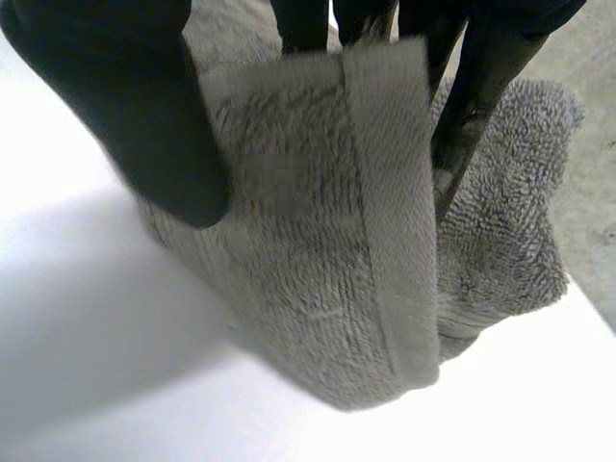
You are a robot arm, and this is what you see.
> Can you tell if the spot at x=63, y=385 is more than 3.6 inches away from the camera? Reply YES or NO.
YES
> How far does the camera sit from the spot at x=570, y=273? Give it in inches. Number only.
23.3
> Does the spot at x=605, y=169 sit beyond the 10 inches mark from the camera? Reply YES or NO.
YES
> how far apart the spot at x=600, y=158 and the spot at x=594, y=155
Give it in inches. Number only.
0.3
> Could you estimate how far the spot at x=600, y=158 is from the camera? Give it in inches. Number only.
22.1
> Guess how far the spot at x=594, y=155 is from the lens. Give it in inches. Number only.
22.3
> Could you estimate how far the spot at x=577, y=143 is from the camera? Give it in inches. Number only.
22.7
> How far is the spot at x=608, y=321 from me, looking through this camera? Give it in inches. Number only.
22.2
